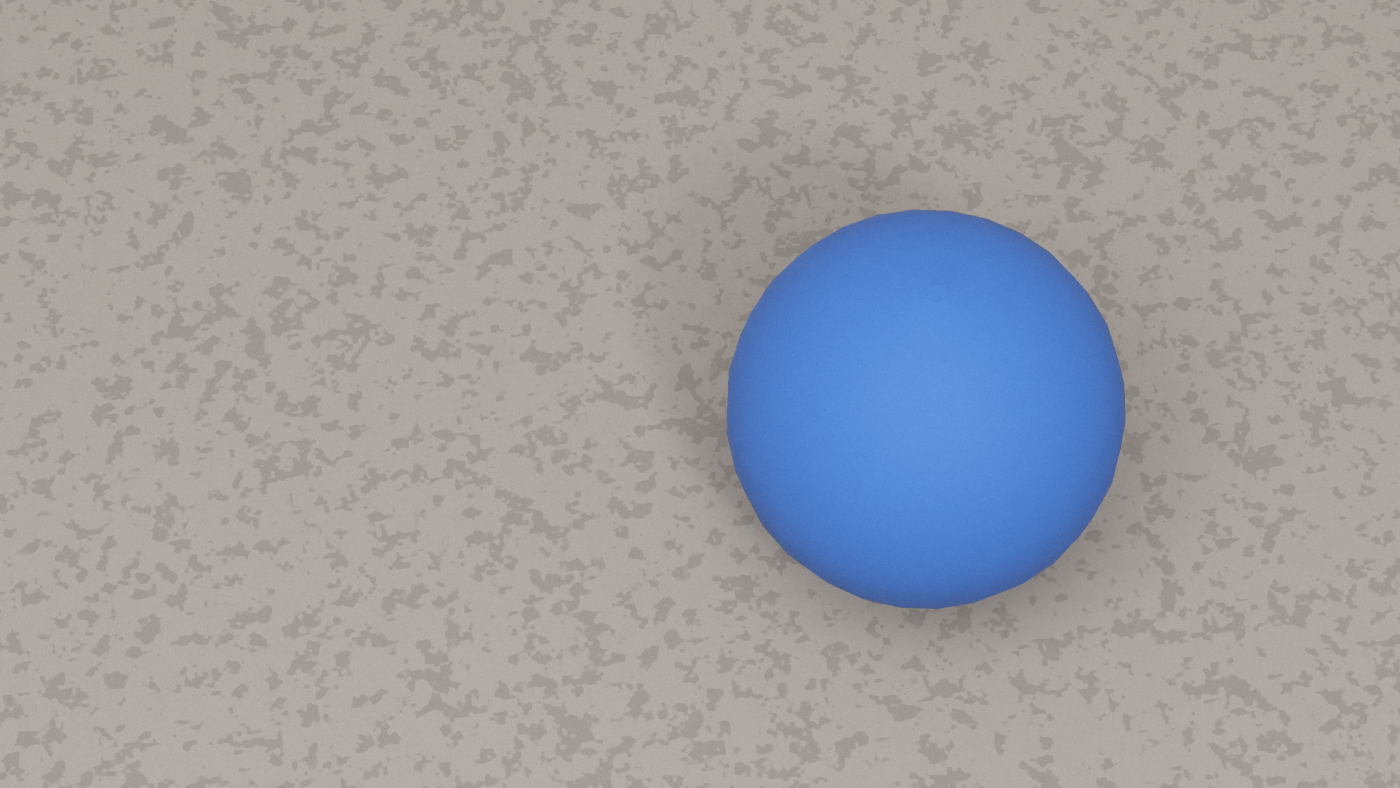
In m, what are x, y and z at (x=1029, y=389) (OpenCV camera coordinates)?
(0.045, -0.001, 0.518)

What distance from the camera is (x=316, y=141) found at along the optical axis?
23.82 inches

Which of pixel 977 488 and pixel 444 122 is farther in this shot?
pixel 444 122

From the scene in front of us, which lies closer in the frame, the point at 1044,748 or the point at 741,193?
the point at 1044,748

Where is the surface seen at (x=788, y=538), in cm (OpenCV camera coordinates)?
(1.2, 2.0, 53.4)

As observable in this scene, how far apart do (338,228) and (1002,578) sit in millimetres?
129

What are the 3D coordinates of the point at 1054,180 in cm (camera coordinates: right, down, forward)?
(5.6, -3.4, 60.1)

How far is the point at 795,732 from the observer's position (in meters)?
0.55

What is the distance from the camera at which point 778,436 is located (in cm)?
52.5

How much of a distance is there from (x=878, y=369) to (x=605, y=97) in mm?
111

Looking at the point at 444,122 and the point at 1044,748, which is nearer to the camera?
the point at 1044,748

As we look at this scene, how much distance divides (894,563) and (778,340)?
0.04m

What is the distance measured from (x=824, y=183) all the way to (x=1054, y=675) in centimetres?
9.4

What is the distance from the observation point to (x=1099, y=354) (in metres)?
0.53

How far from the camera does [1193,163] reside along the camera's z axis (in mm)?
603

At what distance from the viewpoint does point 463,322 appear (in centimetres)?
58.6

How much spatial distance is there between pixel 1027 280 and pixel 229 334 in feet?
0.43

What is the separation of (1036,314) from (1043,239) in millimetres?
75

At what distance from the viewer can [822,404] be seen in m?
0.52

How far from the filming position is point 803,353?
522 millimetres

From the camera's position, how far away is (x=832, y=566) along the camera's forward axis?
0.53 meters
